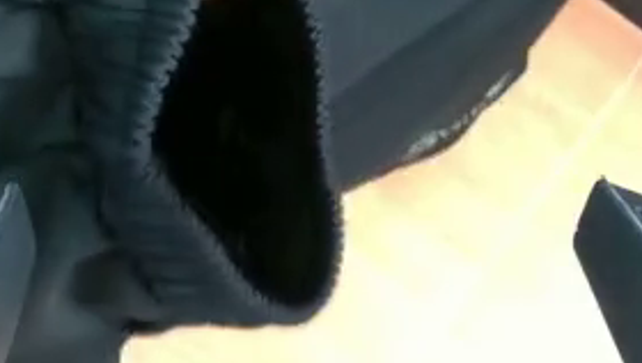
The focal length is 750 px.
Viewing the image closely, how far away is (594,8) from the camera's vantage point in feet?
5.201

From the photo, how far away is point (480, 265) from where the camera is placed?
131.7cm

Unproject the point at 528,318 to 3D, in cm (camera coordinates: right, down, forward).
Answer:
(34.9, 23.4, 128.8)

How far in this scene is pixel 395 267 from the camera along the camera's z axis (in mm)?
1293

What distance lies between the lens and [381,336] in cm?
123.8

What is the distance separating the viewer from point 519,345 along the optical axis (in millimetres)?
1265

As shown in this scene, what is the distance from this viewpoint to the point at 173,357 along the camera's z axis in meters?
1.173

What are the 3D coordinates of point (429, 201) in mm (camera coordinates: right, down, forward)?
(191, 37, 1356)

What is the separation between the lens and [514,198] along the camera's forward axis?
1.380 m

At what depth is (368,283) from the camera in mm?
1274

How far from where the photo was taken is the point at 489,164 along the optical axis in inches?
55.25
